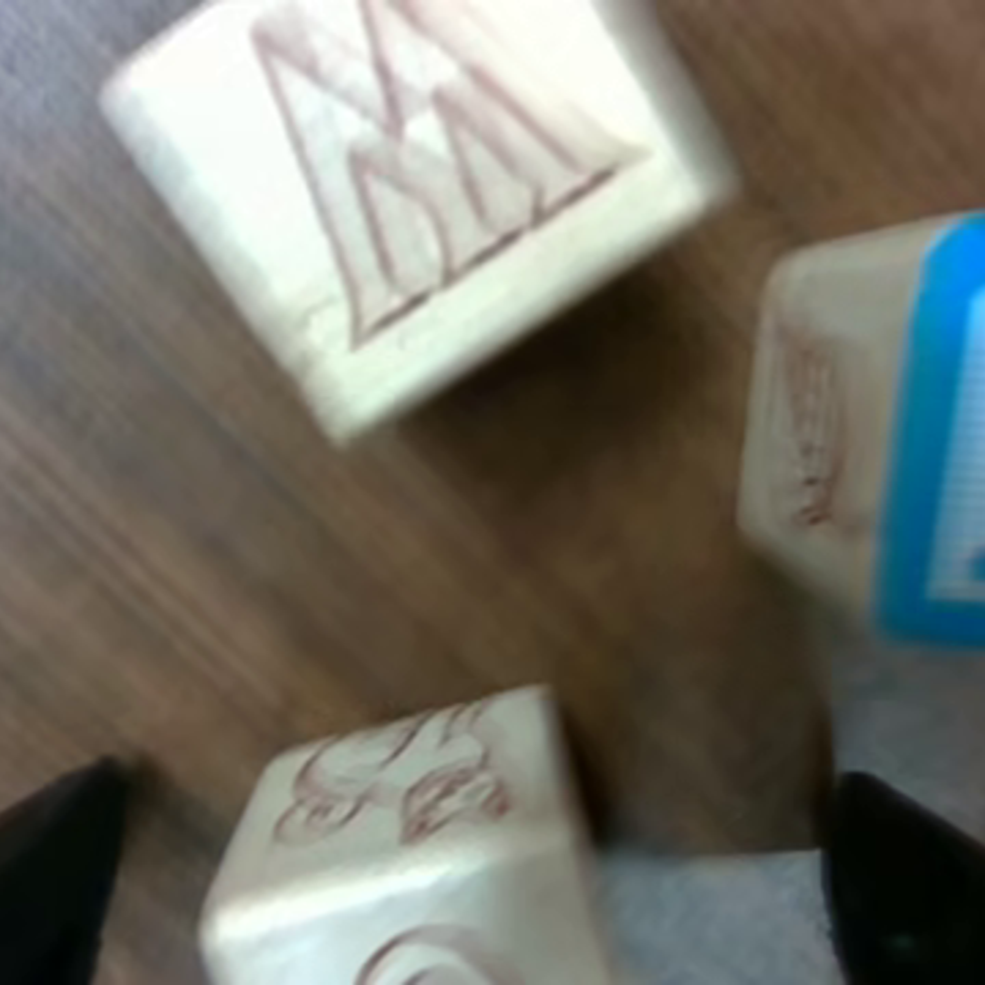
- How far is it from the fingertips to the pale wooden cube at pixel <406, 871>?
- 2.6cm
